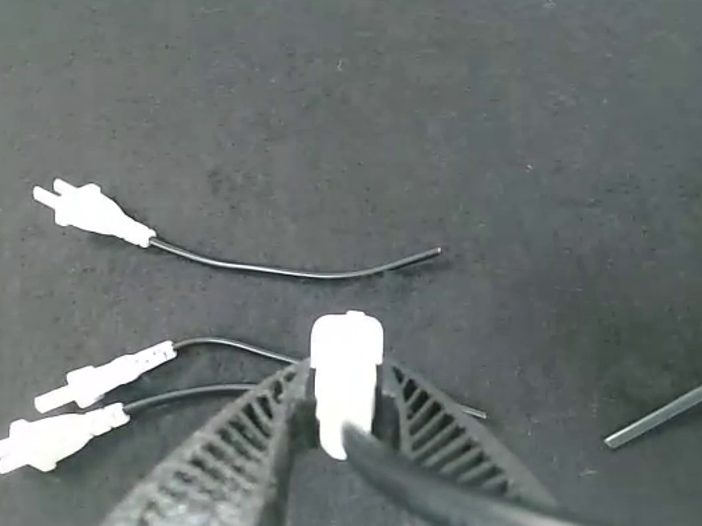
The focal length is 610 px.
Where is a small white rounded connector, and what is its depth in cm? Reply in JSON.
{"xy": [347, 362], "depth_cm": 12.4}
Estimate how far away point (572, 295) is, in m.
0.23
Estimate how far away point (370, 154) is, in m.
0.26
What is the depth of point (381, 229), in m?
0.25
